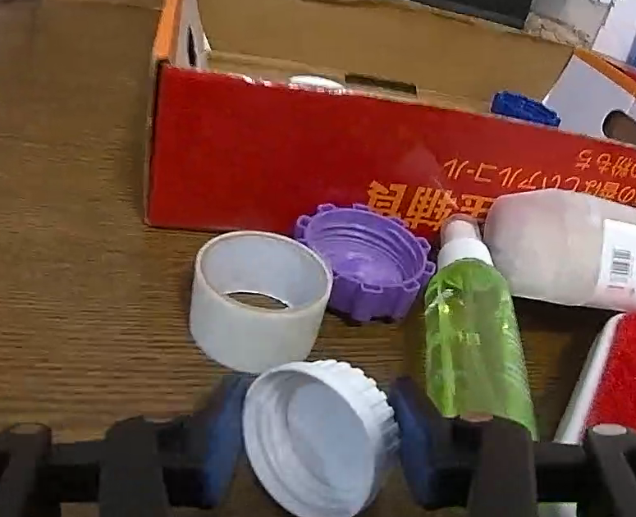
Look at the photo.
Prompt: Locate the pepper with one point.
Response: no pepper visible

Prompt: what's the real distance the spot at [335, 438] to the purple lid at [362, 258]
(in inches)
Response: 4.0 inches

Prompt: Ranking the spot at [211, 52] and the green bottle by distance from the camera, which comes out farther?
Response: the spot at [211, 52]

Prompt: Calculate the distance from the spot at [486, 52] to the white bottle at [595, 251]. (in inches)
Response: 11.8 inches

